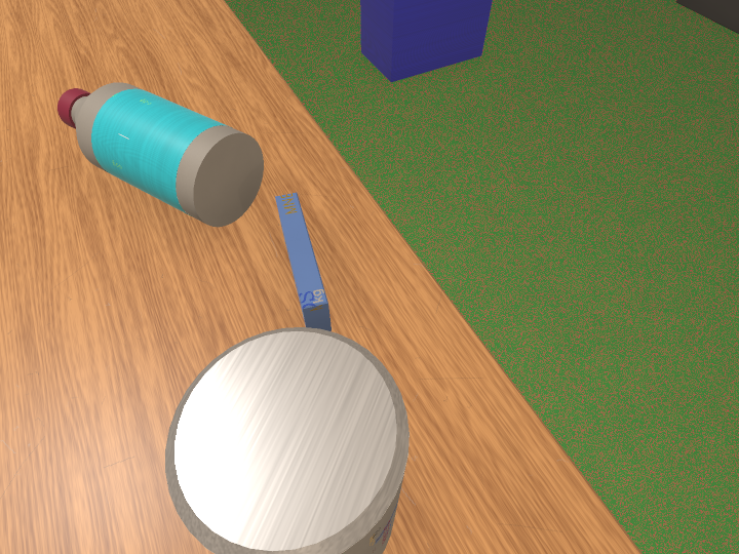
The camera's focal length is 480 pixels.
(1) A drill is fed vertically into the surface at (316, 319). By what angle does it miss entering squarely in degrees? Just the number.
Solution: 90
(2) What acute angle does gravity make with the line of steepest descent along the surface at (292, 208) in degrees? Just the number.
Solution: 90
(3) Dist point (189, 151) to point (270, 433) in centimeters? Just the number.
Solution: 21.2
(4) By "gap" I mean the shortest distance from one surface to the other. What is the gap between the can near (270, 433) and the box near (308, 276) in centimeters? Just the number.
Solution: 5.7
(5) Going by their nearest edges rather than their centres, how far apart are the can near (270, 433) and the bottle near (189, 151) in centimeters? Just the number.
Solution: 15.0
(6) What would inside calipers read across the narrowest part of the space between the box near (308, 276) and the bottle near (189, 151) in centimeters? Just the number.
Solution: 3.2
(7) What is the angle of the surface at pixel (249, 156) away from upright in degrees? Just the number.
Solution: 0
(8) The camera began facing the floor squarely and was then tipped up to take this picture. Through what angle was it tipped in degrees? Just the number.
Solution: 37
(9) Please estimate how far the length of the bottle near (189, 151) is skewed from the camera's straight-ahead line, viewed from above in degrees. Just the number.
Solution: 58
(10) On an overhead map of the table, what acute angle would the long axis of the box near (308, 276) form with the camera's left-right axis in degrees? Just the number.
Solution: 74
